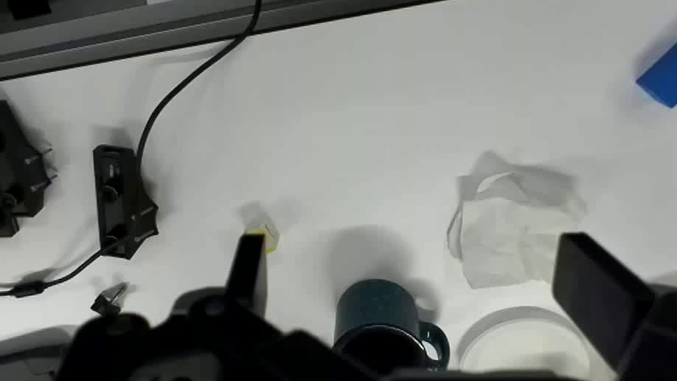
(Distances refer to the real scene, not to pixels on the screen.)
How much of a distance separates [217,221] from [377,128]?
21.4cm

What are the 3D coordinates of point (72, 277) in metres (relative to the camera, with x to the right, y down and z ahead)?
(-0.325, 0.106, 0.647)

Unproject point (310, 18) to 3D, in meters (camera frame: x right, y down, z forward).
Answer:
(-0.028, -0.168, 0.524)

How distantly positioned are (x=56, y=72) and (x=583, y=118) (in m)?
0.539

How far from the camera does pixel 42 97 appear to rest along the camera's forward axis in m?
0.561

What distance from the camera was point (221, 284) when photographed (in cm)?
65.6

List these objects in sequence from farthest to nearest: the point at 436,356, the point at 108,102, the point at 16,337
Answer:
the point at 16,337
the point at 436,356
the point at 108,102

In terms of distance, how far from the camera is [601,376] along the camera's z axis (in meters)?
0.680

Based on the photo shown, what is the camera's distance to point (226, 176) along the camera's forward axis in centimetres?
59.5

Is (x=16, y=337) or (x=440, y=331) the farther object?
(x=16, y=337)

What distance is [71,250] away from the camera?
2.114 feet

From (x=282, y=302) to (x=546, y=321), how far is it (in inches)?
12.19

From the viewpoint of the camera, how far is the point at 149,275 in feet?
2.161

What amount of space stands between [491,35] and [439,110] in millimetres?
86

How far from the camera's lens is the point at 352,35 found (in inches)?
20.54

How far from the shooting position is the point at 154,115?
55.0cm

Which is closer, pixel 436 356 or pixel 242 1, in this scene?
pixel 242 1

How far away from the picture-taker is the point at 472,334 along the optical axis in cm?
66.3

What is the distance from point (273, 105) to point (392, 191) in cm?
15.9

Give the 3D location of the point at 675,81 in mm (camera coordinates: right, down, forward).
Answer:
(305, -99, 504)

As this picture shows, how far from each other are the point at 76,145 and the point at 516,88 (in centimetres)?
46.9

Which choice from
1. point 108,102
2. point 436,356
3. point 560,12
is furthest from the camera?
point 436,356
